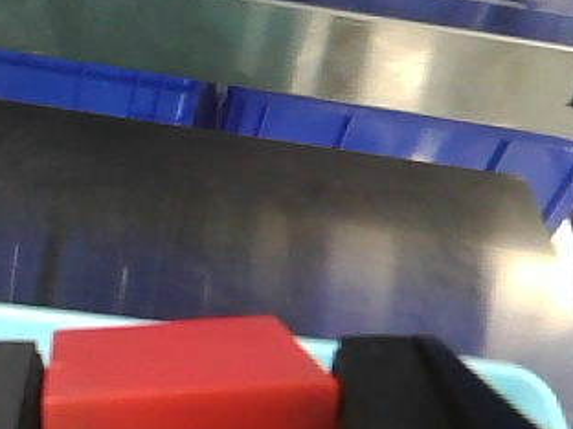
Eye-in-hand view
Q1. what is distance of pixel <307, 63> to the camera
In inches, please.
A1. 19.5

Q2. From the camera's point of view, is pixel <311, 165> or pixel <265, 275> farther away?
A2. pixel <311, 165>

Q3. What distance is there between pixel <217, 193> and pixel <265, 275>, in inches?
A3. 2.4

Q4. Estimate how far from the lens pixel <153, 391> is. In inches, please.
A4. 3.9

